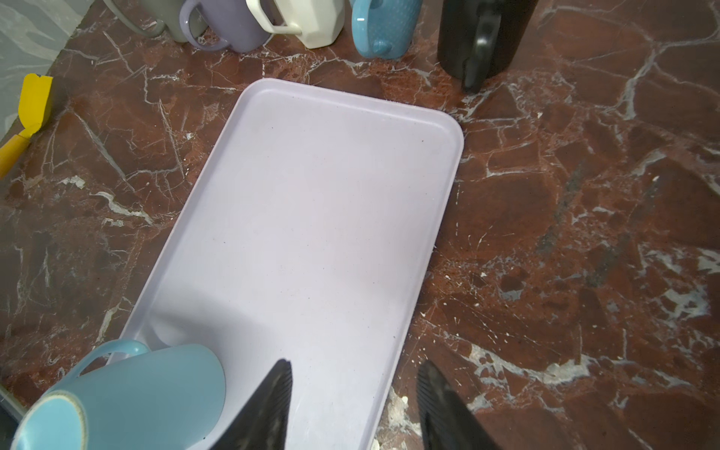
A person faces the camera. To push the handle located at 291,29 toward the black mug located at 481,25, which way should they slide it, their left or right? Left
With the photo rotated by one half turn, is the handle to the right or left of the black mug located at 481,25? Right
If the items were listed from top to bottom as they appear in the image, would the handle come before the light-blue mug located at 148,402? Yes
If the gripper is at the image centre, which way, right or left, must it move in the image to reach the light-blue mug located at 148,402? Left
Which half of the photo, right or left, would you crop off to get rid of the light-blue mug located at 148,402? Left
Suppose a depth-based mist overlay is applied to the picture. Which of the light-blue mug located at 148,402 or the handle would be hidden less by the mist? The light-blue mug
